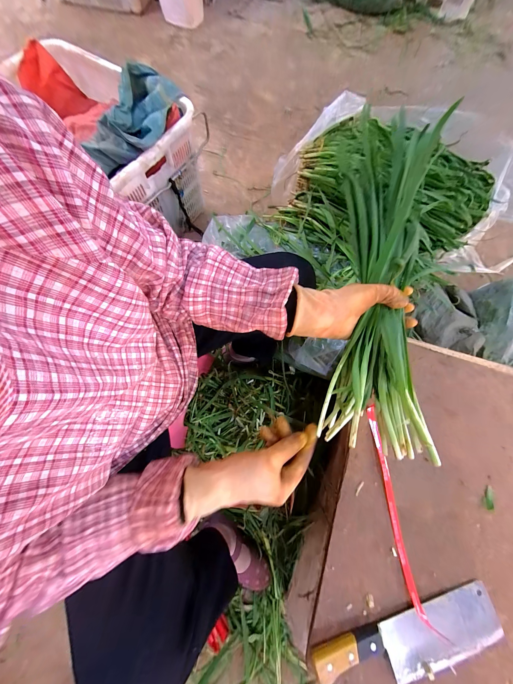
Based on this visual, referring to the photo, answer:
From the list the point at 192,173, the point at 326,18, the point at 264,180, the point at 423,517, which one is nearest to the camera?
the point at 423,517

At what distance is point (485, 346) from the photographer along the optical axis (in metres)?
0.69

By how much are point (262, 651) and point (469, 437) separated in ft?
2.46

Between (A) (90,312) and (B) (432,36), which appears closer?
(A) (90,312)

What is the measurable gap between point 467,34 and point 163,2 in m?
1.75

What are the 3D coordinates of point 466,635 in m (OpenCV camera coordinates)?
(0.295, 0.412, 0.315)

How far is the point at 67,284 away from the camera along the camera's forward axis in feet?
0.58

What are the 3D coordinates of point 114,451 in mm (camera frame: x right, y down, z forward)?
(-162, 125, 257)

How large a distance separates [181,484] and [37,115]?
34.9cm

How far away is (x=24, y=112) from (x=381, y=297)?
0.35m

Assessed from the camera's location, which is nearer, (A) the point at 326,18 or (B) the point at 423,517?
(B) the point at 423,517

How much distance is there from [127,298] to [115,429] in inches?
6.00

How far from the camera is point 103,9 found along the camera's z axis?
1292 mm

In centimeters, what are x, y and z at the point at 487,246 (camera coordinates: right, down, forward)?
(103.7, -42.8, 100.9)

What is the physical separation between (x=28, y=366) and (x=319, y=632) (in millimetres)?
490

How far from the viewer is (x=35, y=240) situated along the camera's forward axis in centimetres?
14.7

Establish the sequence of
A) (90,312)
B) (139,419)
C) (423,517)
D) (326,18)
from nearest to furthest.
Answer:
(90,312), (139,419), (423,517), (326,18)

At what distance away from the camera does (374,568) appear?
340mm

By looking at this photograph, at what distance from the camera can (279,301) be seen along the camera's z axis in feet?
0.90

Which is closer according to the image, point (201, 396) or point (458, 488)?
point (458, 488)

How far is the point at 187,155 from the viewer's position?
2.351 ft

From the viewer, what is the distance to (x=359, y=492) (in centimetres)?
37.0

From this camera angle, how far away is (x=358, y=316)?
299 mm
